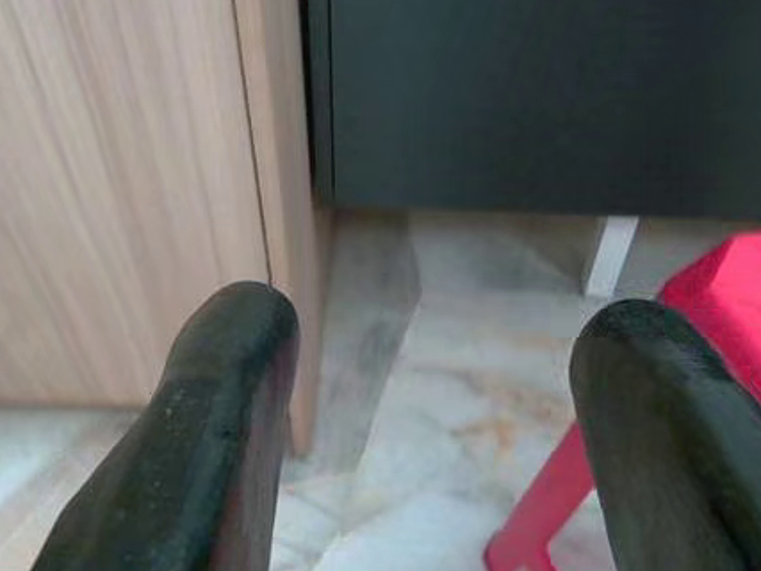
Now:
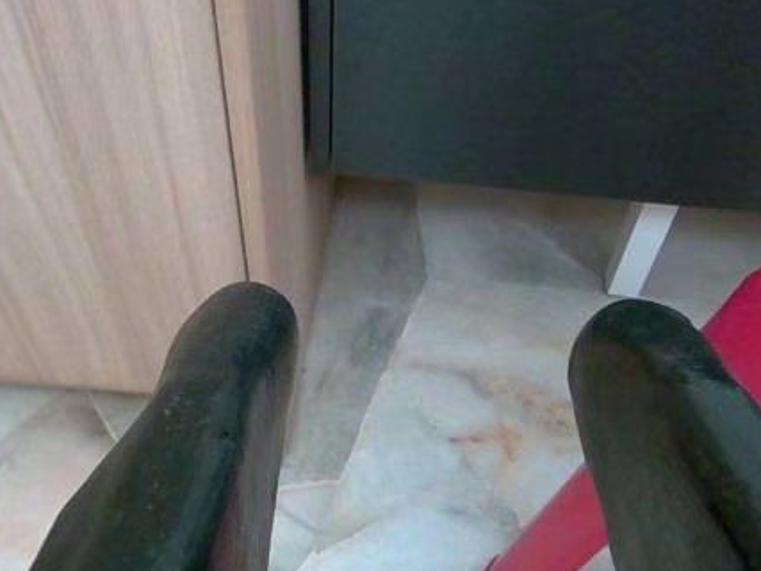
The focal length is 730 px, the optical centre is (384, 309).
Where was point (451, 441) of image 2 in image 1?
[452, 434]
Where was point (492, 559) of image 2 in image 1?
[494, 532]
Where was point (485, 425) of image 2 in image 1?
[481, 419]
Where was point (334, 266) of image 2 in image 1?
[338, 286]
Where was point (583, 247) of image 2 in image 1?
[561, 255]
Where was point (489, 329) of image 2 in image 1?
[480, 333]
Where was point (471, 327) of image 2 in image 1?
[464, 333]
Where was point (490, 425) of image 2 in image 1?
[486, 418]
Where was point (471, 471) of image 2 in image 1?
[471, 459]
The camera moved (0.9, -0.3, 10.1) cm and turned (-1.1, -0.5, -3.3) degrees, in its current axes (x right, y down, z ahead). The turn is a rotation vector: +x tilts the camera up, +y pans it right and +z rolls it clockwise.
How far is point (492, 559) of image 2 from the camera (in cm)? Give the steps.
In image 1: (494, 532)
Lens distortion: small
With the camera's turn undone = (494, 532) rotated by (1.1, 0.5, 3.3) degrees = (487, 523)
Shift in y = 523 - 559 = -36 px
Pixels from centre = 523 - 309 = 214 px
Depth = (focal length × move down - pixels from centre × move ahead) / shift = (730 × (-0.3) - 214 × 10.1) / (-36) = (-219 - 2161.4) / (-36) = -2380.4 / (-36) = 66.1 cm
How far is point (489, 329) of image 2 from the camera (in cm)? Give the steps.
In image 1: (480, 333)
Lens distortion: small
With the camera's turn undone = (480, 333) rotated by (1.1, 0.5, 3.3) degrees = (485, 325)
Shift in x = 485 - 489 = -4 px, too small to triangulate
Depth ≈ 84.0 cm
